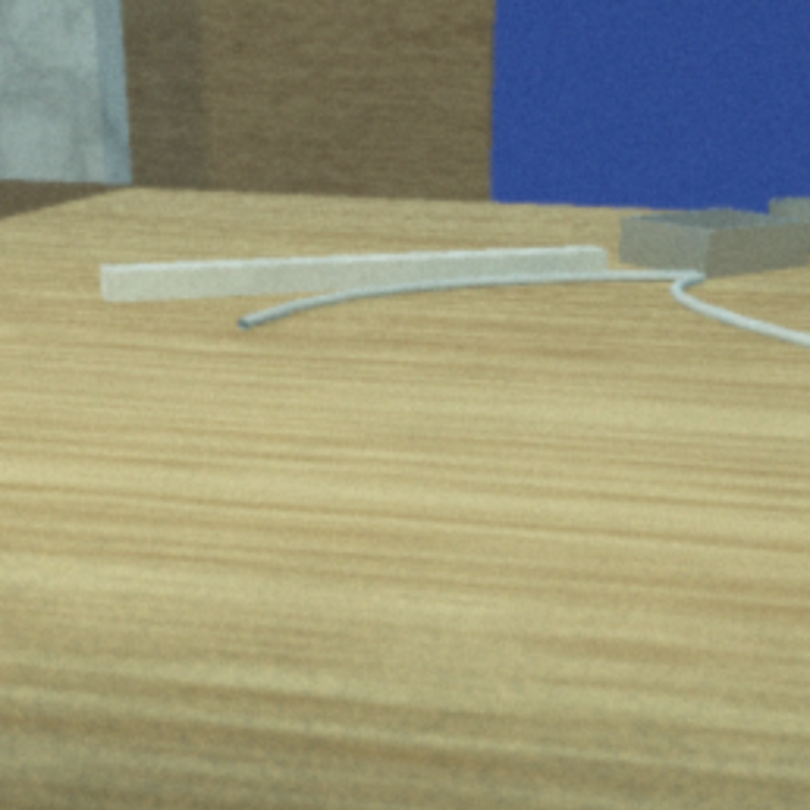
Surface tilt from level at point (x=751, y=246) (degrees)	90
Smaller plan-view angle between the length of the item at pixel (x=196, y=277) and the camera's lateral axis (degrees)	21
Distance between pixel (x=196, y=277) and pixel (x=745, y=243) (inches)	9
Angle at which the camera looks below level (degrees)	15
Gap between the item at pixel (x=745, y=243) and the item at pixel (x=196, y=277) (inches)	1
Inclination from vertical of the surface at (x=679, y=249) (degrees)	0
